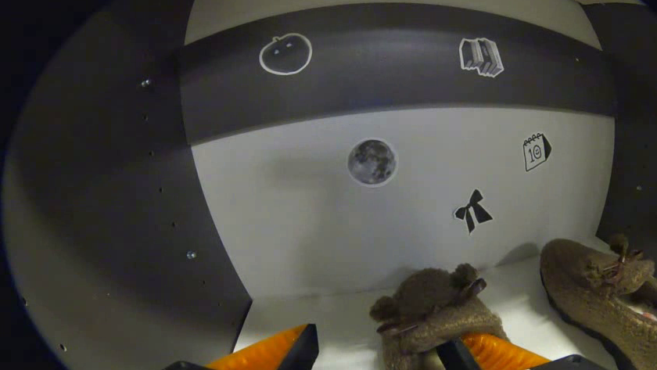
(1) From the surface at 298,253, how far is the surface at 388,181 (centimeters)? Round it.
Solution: 12
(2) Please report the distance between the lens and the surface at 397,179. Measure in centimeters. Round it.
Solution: 20
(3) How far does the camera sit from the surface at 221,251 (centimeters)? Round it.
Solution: 23
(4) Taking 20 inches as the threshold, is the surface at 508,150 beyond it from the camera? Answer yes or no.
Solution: No.
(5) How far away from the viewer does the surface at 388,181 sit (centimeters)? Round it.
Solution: 20
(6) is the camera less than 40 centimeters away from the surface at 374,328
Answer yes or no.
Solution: Yes.
